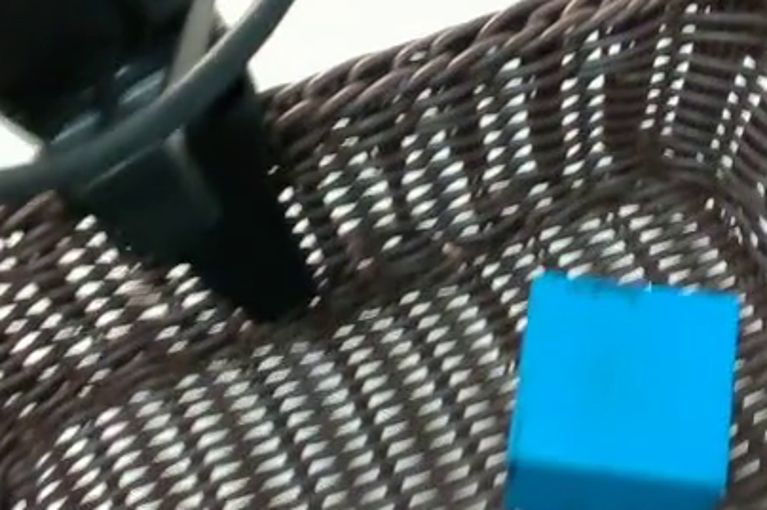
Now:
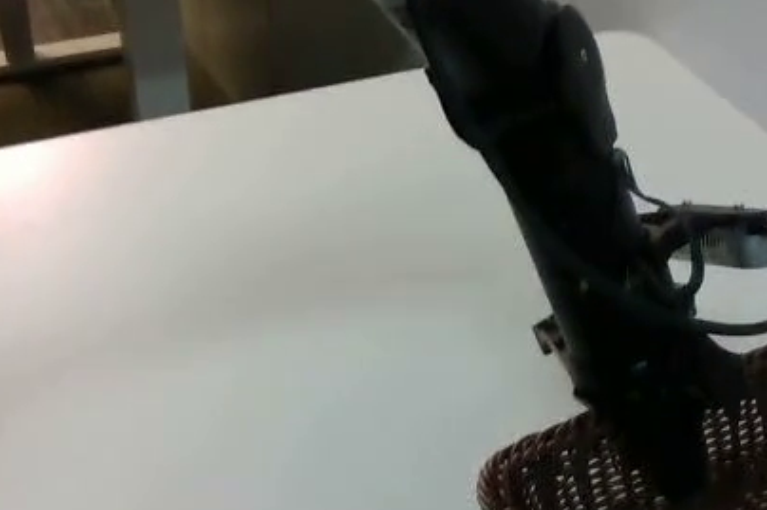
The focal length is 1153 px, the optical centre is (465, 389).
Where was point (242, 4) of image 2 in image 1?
out of view
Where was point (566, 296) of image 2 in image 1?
moved
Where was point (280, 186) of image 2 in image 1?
out of view
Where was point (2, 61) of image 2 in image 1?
out of view
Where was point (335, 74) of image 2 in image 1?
out of view
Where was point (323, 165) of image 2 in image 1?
out of view
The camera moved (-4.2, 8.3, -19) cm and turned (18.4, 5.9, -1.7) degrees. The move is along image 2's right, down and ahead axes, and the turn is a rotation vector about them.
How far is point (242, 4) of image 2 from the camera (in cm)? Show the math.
Match in image 1: out of view, so can't triangulate
Estimated depth ≈ 184.7 cm
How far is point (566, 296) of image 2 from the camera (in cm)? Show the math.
Match in image 1: it moved, so can't triangulate
Estimated depth ≈ 54.6 cm
